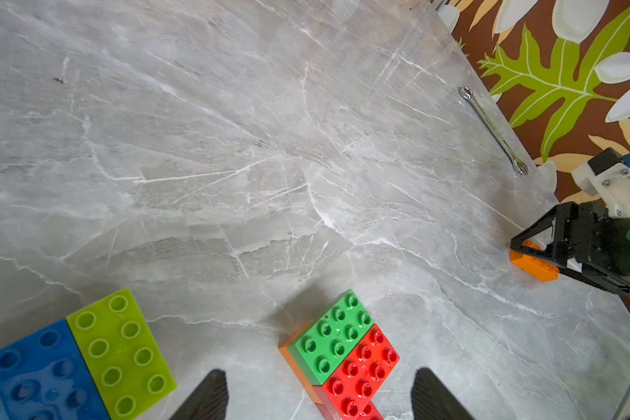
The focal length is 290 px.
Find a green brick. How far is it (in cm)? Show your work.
Position in the image: (109, 328)
Edges: (95, 302), (147, 409)
Apparent span = √((147 - 95)² + (409 - 302)²) = 119 px
True span ≈ 6.3 cm
Depth = focal length × true span / apparent span = 290 × 6.3 / 119 = 15.4 cm
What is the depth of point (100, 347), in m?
0.16
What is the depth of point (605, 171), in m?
0.34
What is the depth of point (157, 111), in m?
0.27
